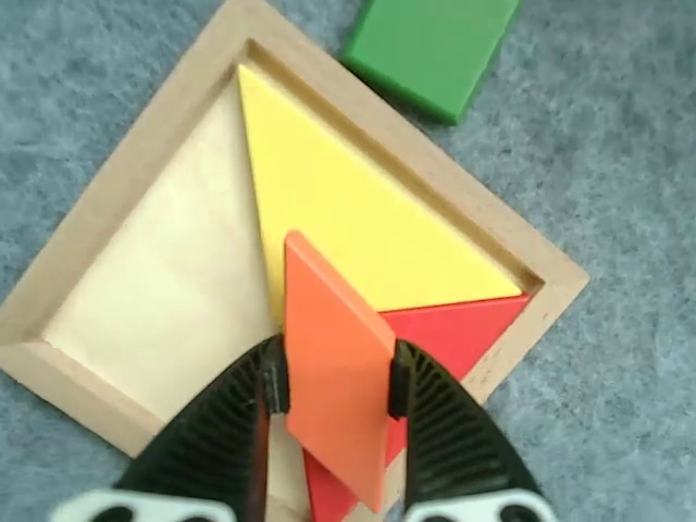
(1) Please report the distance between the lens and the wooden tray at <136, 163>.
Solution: 4.9 in
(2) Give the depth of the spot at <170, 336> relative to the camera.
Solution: 5.5 in
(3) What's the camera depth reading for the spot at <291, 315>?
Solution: 4.6 in
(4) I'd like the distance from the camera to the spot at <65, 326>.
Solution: 5.4 in
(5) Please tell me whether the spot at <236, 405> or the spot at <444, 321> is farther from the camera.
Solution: The spot at <444, 321>
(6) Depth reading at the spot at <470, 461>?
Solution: 3.3 in
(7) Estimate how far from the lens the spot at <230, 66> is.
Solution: 4.9 in
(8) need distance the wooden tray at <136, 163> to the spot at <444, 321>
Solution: 3.5 in
